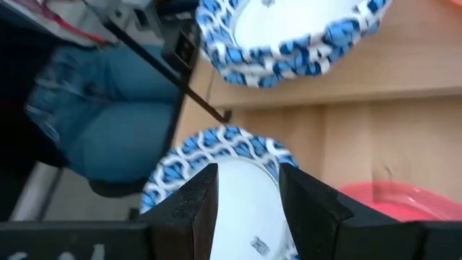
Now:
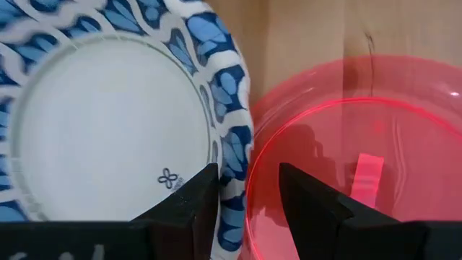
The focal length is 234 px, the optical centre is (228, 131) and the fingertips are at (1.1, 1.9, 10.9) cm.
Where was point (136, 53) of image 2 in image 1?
[249, 166]
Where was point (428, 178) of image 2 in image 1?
out of view
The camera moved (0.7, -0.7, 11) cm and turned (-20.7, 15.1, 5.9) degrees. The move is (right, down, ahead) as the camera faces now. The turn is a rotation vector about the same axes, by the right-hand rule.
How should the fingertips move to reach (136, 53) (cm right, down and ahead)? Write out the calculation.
Same point in image 1: (249, 166)
Lens distortion: small
Without the rotation = (249, 166) rotated by (20.7, -15.1, -5.9) degrees = (185, 81)
Shift in x = 185 - 136 = 49 px
Pixels from centre = 185 - 228 = -43 px
Depth = (focal length × move right - pixels from centre × move ahead) / shift = (234 × 0.7 - (-43) × 11) / 49 = (163.8 - (-473)) / 49 = 636.8 / 49 = 13.0 cm
Right of the camera = (x - centre x) × depth / focal length = (136 - 228) × 13.0 / 234 = -5.1 cm
Down from the camera = (y - centre y) × depth / focal length = (53 - 131) × 13.0 / 234 = -4.3 cm
From the fingertips = (right, down, depth) - fingertips = (-5.1, -4.3, 13.0) - (1.1, 1.9, 10.9) = (-6.2, -6.2, 2.1) cm
Between the fingers? no
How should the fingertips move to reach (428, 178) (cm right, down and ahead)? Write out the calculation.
Same point in image 1: out of view, so can't triangulate
Estimated depth ≈ 11.8 cm
Right of the camera = (x - centre x) × depth / focal length = (428 - 228) × 11.8 / 234 = 10.1 cm
Down from the camera = (y - centre y) × depth / focal length = (178 - 131) × 11.8 / 234 = 2.4 cm
From the fingertips = (right, down, depth) - fingertips = (10.1, 2.4, 11.8) - (1.1, 1.9, 10.9) = (9.0, 0.5, 0.9) cm
Between the fingers? no
